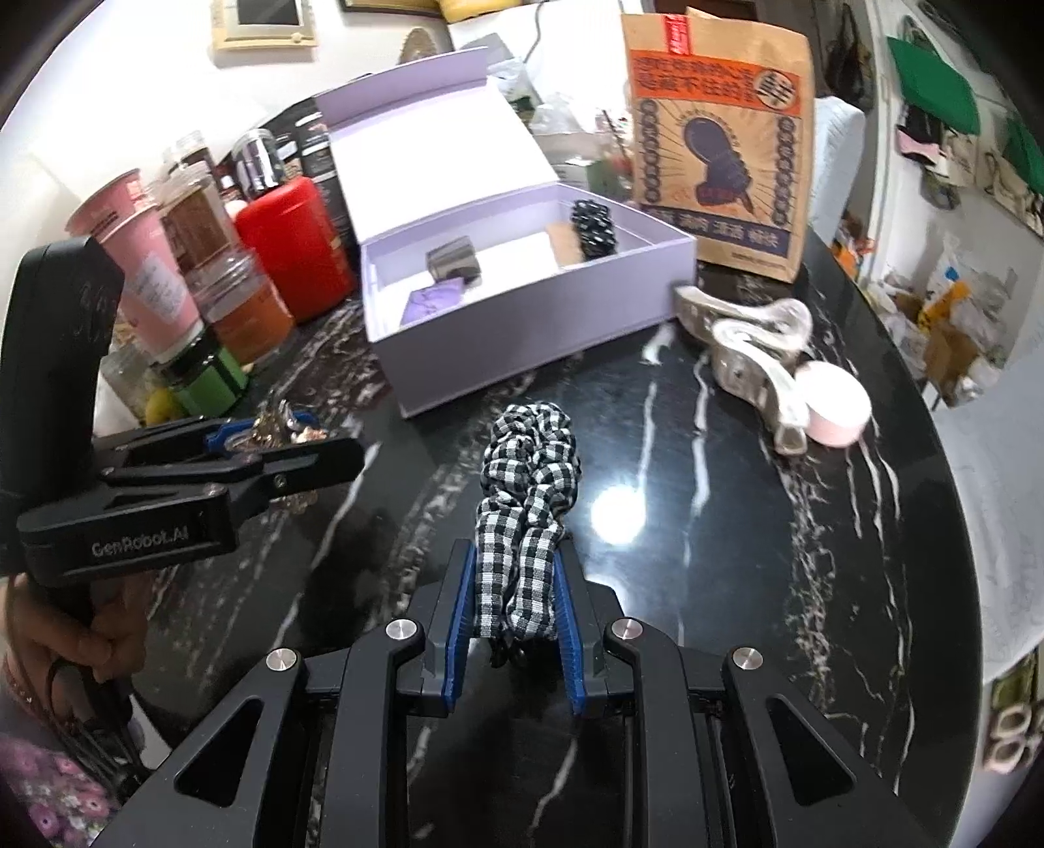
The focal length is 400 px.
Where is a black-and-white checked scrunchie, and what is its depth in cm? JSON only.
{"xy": [530, 463], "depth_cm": 13.0}
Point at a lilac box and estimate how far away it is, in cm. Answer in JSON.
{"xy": [436, 160], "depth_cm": 35.7}
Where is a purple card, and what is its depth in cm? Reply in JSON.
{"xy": [425, 301], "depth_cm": 30.7}
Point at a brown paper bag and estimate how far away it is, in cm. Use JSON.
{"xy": [712, 186], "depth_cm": 25.2}
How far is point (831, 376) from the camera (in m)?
0.170
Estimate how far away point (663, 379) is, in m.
0.226
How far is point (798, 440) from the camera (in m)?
0.161
